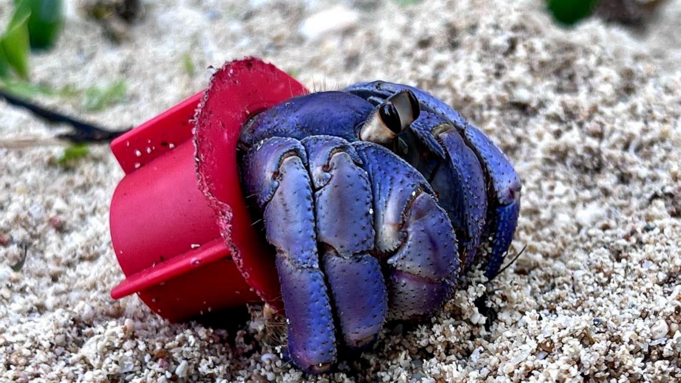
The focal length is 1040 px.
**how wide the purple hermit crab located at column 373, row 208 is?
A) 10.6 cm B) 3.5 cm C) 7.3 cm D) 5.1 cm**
B

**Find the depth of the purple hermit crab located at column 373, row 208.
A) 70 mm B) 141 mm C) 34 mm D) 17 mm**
B

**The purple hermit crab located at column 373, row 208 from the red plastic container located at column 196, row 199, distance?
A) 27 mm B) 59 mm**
A

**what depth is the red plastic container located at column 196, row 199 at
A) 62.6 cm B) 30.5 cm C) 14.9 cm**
C

